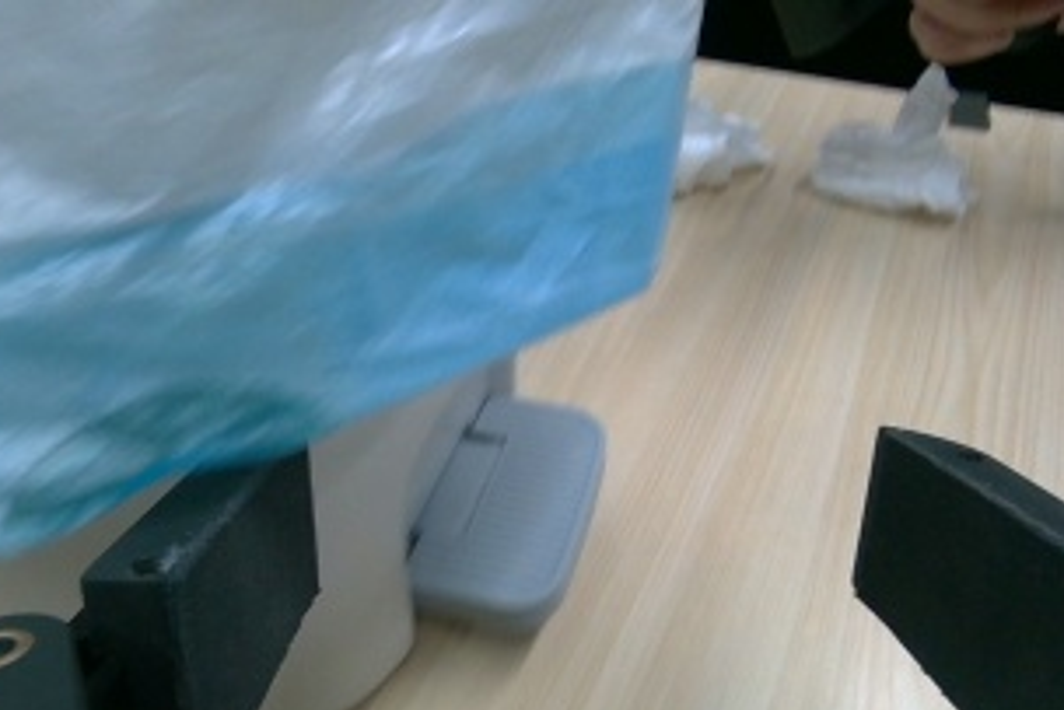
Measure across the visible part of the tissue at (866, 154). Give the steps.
True size ≈ 6.1 cm
Opposite edges: (817, 164), (944, 141)
Size in pixels = √((944 - 817)² + (164 - 141)²) = 129 px
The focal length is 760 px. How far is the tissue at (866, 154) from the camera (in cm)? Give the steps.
Distance from the camera = focal length · true size / size in pixels = 760 · 6.1 / 129 = 35.9 cm
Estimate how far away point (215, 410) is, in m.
0.09
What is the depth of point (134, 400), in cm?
9.3
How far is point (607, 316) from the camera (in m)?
0.30
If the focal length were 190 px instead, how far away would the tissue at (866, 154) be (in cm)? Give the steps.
Distance from the camera = focal length · true size / size in pixels = 190 · 6.1 / 129 = 9.0 cm
